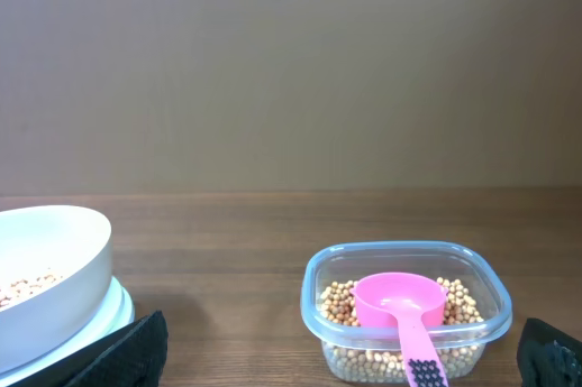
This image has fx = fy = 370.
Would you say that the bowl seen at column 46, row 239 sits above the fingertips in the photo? Yes.
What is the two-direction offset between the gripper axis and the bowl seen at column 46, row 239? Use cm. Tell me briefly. Move 28.6 centimeters to the left and 10.5 centimeters down.
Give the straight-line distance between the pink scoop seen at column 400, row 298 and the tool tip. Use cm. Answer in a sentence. Right now, the pink scoop seen at column 400, row 298 is 24.2 centimeters from the gripper tips.
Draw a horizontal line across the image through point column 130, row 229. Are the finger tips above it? No.
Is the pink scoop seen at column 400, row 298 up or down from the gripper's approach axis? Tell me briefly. Move the gripper down.
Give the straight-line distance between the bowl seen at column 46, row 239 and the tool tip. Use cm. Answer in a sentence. Right now, the bowl seen at column 46, row 239 is 37.9 centimeters from the gripper tips.
